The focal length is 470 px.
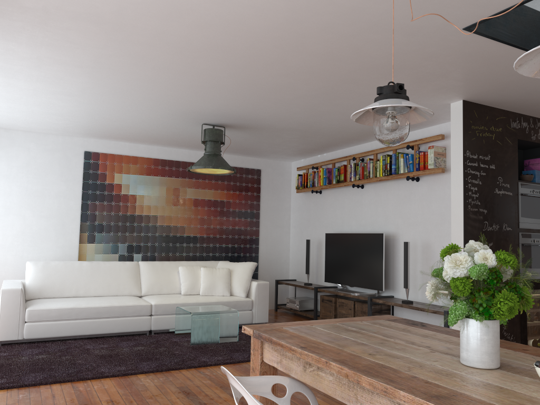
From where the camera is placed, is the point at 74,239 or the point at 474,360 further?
the point at 74,239

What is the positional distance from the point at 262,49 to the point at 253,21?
0.43m

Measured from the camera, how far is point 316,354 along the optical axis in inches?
69.7

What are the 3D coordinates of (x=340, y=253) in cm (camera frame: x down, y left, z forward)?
(71, -98, 644)

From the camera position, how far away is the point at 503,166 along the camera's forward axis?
15.1ft

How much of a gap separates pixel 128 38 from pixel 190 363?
2.80 m

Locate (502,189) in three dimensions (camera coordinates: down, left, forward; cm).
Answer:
(-13, -227, 457)

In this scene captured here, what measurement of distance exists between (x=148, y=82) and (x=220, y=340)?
110 inches

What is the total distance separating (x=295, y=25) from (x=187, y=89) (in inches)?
64.1

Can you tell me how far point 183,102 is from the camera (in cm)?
469

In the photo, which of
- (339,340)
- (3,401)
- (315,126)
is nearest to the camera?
(339,340)

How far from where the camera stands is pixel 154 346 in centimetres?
487

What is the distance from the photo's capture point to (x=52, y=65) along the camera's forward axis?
3752 millimetres

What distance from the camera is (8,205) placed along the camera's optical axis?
6.05 meters

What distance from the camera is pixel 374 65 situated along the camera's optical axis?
3.56m

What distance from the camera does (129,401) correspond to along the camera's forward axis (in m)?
3.30

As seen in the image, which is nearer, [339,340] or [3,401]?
[339,340]

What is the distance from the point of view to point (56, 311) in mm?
4943

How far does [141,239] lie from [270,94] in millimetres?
3459

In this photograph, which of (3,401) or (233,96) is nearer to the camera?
(3,401)

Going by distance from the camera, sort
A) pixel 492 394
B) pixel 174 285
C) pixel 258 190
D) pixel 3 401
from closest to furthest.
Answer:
pixel 492 394, pixel 3 401, pixel 174 285, pixel 258 190

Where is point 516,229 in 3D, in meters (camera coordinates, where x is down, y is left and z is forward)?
(0.26, -2.44, 4.63)

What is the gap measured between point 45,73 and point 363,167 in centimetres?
391
